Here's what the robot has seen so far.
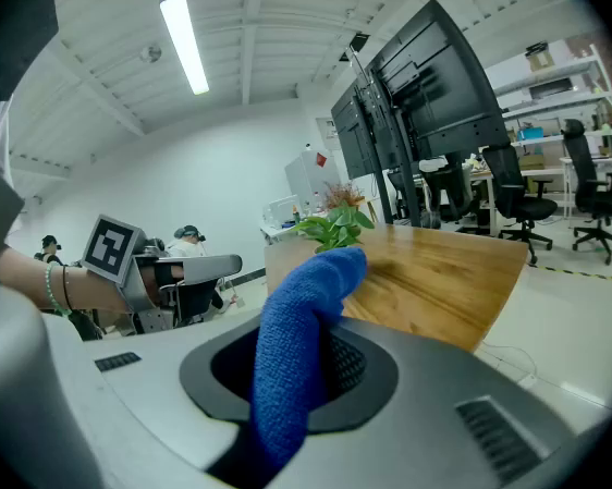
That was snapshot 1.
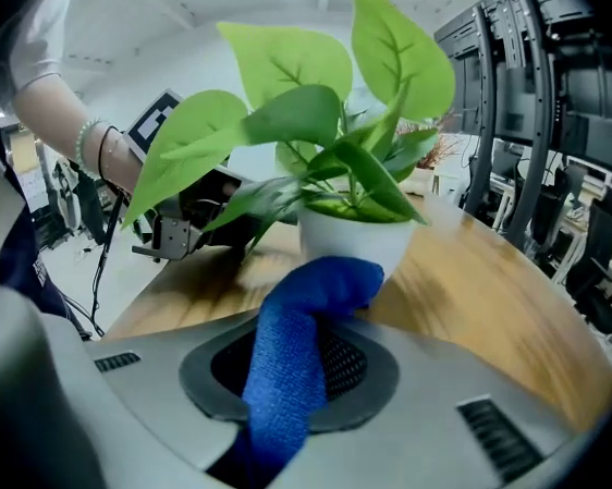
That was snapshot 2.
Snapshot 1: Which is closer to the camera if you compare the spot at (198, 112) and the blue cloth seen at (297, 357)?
The blue cloth seen at (297, 357)
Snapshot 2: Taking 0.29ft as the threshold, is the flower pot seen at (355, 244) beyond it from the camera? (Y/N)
Y
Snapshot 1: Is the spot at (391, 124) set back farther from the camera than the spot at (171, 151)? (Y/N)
N
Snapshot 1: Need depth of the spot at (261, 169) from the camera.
7ft
